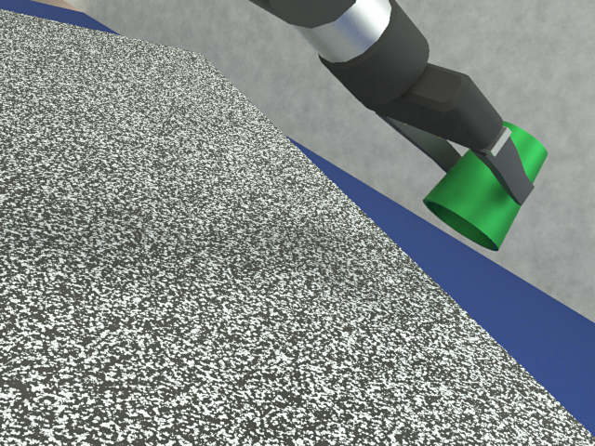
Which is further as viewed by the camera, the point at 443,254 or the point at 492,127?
the point at 443,254

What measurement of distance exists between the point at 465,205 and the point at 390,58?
0.478 ft

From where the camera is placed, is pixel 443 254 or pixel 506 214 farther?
pixel 443 254

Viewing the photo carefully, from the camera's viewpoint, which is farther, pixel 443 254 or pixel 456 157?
pixel 443 254

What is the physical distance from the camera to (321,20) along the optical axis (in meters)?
0.453

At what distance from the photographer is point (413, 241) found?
294.1cm

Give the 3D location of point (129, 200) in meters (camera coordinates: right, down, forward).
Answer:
(-0.122, -0.017, 0.618)

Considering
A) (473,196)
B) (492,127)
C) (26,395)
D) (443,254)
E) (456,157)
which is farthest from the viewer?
(443,254)

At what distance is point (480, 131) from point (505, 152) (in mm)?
42

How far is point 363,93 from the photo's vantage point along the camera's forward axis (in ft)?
1.698

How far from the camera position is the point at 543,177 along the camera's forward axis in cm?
286.7

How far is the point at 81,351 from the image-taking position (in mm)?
427

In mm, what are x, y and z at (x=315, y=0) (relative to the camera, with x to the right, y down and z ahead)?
(9, -117, 445)

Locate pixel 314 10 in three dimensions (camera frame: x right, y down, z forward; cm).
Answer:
(0.9, -11.2, 44.8)

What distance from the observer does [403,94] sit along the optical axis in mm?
522

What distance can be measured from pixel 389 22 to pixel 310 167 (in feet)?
1.138

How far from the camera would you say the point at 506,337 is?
8.027 ft

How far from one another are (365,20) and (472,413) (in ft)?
0.769

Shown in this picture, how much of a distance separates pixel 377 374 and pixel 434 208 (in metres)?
0.188

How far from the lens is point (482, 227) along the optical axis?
596 mm

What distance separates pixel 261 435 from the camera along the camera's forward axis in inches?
16.19

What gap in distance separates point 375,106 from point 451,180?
0.080m

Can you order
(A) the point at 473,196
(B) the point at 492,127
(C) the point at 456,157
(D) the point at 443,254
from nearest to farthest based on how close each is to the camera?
(B) the point at 492,127, (A) the point at 473,196, (C) the point at 456,157, (D) the point at 443,254
